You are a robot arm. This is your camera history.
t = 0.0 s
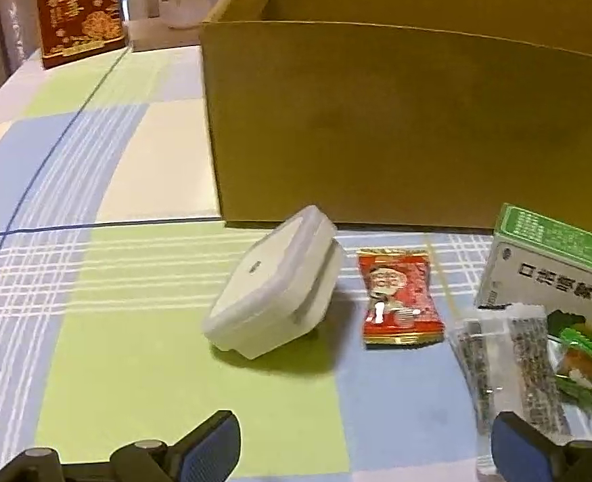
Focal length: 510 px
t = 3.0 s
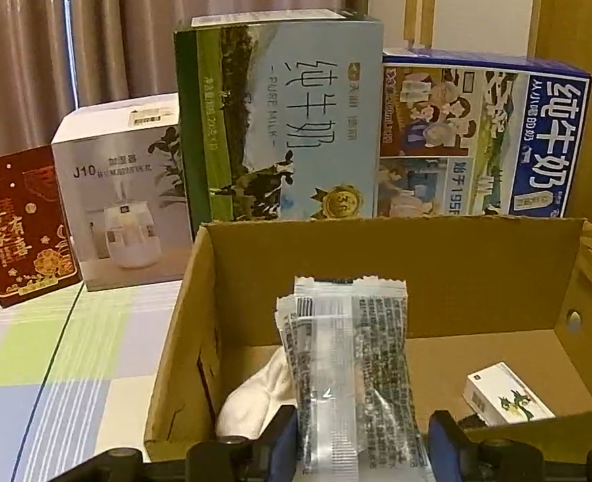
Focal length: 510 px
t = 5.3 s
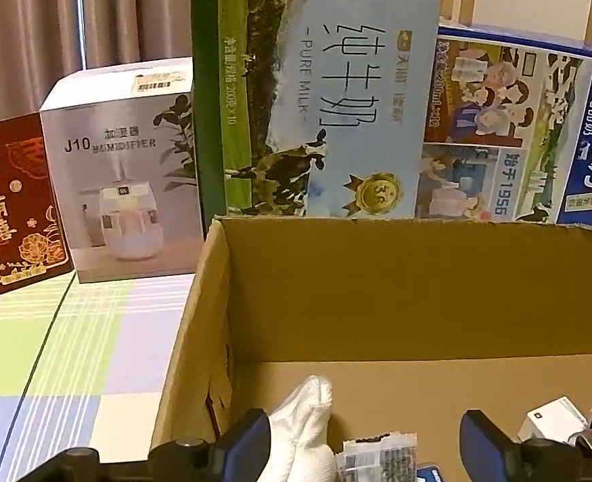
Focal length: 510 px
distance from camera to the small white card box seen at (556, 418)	30 cm.
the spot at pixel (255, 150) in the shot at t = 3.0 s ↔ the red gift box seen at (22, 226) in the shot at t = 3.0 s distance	27 cm.
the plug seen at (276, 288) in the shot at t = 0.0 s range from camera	20 cm.
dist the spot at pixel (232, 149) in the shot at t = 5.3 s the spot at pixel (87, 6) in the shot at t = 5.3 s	99 cm.
